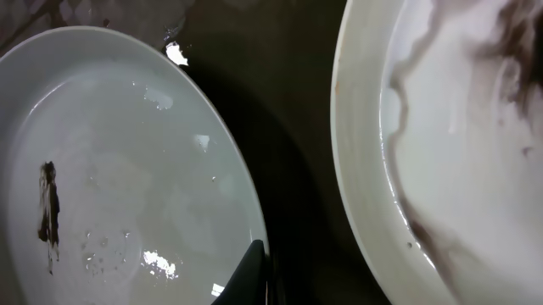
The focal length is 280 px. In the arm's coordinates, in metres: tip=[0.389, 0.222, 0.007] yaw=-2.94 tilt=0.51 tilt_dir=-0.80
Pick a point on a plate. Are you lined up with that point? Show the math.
Plate: pixel (458, 127)
Where the gripper would land: (277, 241)
Error right in the image ~ 0.058 m
Error up in the image ~ 0.042 m
Image right, in the arm's axes = (cos(yaw), sin(yaw)) = (cos(-2.94), sin(-2.94)) = (-0.980, -0.200)
Image up, in the arm's axes = (-sin(yaw), cos(yaw)) = (0.200, -0.980)
Move = error right * image right + error up * image up = 0.058 * (-0.980, -0.200) + 0.042 * (0.200, -0.980) = (-0.048, -0.053) m
New position = tip + move = (0.389, 0.222) + (-0.048, -0.053) = (0.341, 0.169) m
Distance to move = sqrt((-0.048)**2 + (-0.053)**2) = 0.072 m
Lined up (within 0.02 m)? 0.072 >= 0.02, so no
